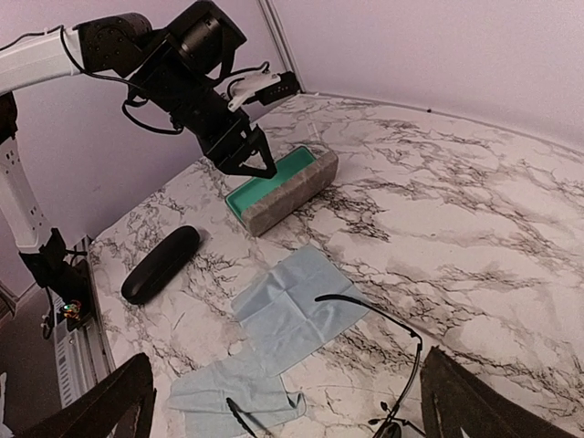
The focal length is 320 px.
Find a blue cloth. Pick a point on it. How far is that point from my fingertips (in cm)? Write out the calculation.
Where the fingertips would meet: at (288, 376), depth ~ 9.4 cm
Blue cloth: at (286, 326), depth ~ 33.8 cm
Forward = object depth - fingertip depth = 33.8 - 9.4 = 24.4 cm
Right of the fingertips ~ 0.2 cm
Down from the fingertips ~ 7.0 cm
Total distance = sqrt(forward**2 + right**2 + down**2) = sqrt(24.4**2 + 0.2**2 + 7.0**2) = 25.4 cm
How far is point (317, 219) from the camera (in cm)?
45.2
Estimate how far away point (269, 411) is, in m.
0.266
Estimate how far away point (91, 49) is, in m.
0.250
